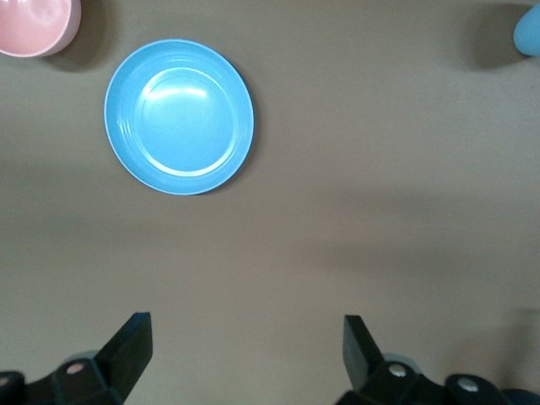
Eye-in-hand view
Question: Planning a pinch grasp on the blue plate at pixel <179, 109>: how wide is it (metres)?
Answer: Around 0.198 metres across.

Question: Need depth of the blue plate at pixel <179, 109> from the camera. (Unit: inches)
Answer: Depth: 17.4 inches.

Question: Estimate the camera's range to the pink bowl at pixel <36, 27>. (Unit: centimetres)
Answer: About 41.7 centimetres.

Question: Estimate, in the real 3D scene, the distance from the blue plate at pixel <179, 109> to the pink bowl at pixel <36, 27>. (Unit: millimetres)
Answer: About 204 millimetres apart.

